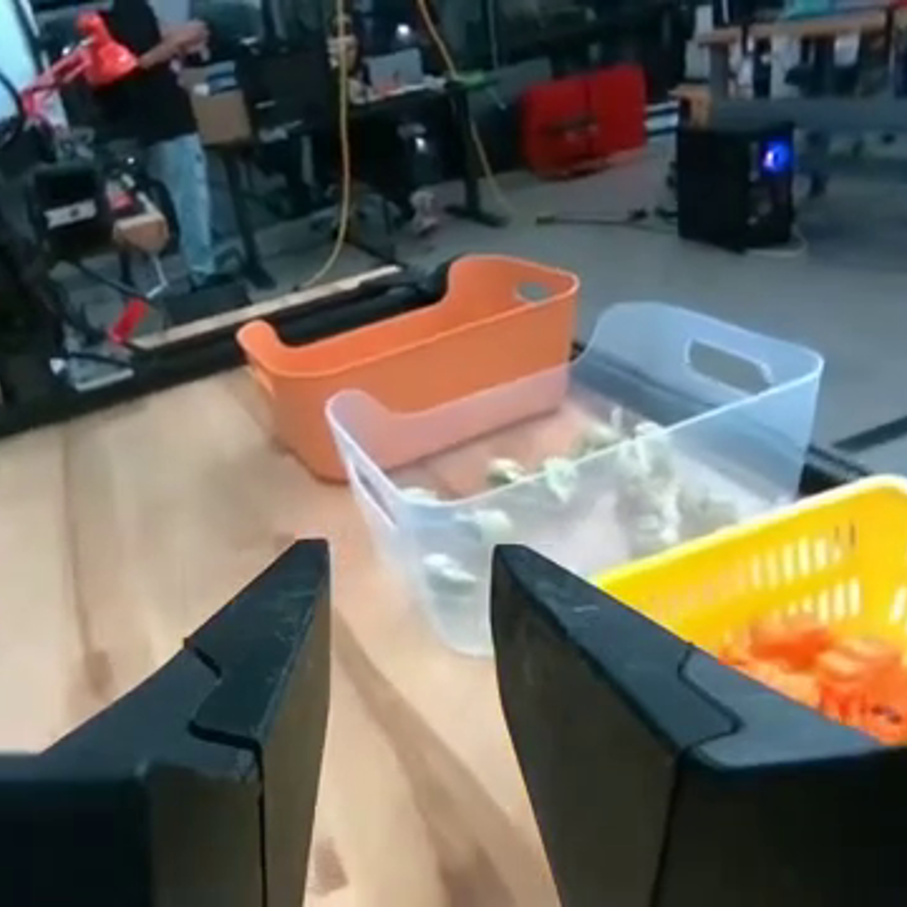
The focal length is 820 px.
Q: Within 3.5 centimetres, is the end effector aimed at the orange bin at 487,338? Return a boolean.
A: False
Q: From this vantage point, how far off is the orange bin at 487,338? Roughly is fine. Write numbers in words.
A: Forty-eight centimetres
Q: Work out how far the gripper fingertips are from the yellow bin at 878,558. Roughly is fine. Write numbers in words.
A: Twenty-seven centimetres
